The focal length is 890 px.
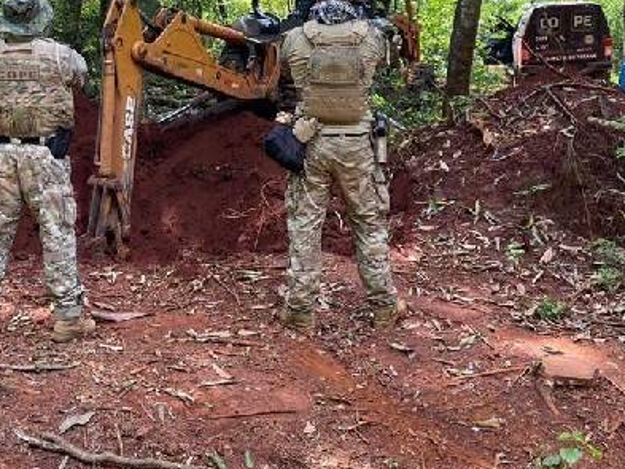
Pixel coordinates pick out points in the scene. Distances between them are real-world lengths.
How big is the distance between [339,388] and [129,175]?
2390mm

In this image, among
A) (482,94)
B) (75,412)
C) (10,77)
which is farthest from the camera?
(482,94)

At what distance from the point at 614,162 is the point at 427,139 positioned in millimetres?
1838

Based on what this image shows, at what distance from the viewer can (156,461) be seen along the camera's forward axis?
12.9 ft

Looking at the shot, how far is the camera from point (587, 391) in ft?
15.6

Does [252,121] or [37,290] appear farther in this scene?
[252,121]

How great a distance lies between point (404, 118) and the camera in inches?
389

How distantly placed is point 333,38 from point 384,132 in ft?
2.23

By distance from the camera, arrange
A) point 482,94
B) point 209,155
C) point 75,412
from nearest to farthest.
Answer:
point 75,412 → point 209,155 → point 482,94

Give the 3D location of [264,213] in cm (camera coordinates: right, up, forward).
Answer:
(-38, 16, 702)

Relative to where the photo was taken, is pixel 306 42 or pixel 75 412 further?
pixel 306 42

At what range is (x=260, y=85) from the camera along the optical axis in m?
7.56

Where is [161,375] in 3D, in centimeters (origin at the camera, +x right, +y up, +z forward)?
(-80, -75, 470)

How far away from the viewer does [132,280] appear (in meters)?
6.14

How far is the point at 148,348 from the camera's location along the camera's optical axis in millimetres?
5031

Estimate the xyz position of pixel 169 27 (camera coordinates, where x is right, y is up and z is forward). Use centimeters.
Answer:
(-103, 150, 632)

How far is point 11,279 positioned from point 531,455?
11.8 ft

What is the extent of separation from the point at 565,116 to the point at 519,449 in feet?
15.5

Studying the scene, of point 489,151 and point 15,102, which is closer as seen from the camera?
point 15,102

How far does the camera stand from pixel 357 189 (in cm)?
552

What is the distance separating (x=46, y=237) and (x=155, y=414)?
145cm

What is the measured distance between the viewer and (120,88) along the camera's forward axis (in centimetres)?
599

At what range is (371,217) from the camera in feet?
18.3
